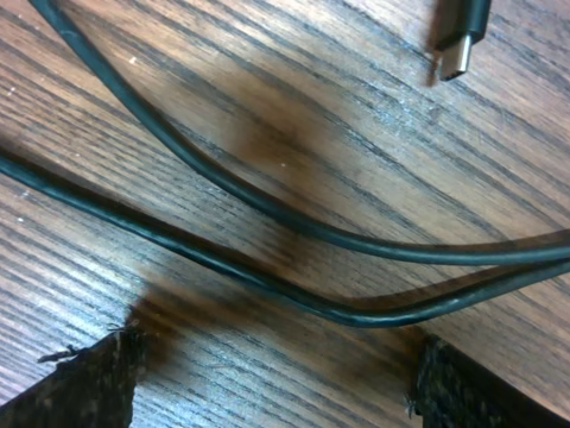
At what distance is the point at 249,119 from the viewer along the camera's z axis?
0.289 ft

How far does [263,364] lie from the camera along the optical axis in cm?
9.9

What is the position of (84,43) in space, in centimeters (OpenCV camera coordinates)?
(-4.5, -3.8, 8.5)

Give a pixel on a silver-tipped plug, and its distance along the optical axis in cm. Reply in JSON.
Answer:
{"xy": [458, 46], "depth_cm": 8.0}

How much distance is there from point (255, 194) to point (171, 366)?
50mm

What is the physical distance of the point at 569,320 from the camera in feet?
0.314

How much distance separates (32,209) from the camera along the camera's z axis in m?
0.092

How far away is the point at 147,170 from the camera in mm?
90

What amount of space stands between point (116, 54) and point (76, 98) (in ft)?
0.046

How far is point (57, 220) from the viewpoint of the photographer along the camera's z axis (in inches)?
3.66

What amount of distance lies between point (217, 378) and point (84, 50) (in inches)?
3.35

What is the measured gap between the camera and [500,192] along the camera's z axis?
9.0 centimetres

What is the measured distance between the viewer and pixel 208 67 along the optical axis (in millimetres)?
86

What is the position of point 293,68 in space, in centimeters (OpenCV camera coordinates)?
(0.2, -3.3, 8.6)

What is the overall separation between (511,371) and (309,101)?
0.278 ft
